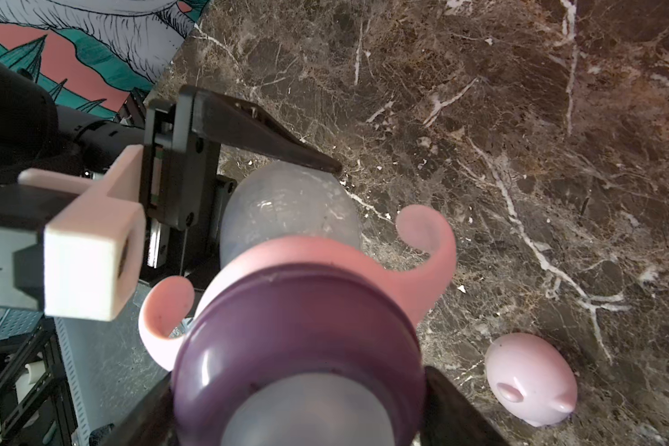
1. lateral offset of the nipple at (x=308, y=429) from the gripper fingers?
2 mm right
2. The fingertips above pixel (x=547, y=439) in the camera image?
yes
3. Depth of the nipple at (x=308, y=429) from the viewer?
~65 mm
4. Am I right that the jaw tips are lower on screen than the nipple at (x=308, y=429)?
no
